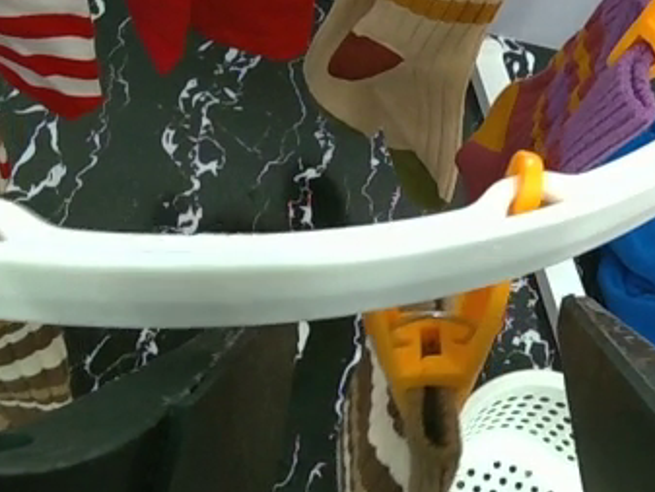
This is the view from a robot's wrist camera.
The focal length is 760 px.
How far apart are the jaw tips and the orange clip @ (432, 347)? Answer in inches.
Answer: 0.5 inches
